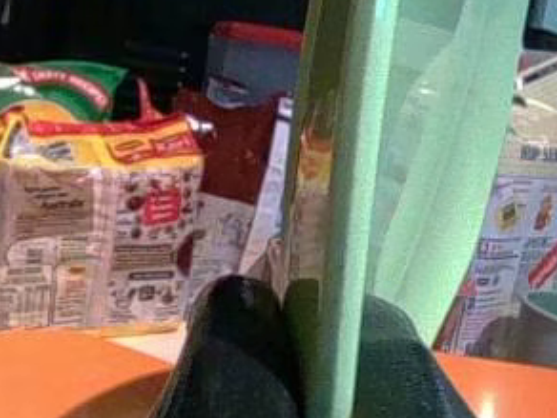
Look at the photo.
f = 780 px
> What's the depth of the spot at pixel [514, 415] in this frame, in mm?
About 413 mm
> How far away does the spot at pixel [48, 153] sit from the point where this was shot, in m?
About 0.466 m
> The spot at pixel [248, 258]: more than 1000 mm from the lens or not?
No
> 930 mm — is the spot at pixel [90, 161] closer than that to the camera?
Yes
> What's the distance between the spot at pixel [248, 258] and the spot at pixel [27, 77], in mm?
About 204 mm
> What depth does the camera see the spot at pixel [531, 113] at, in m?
About 0.584 m
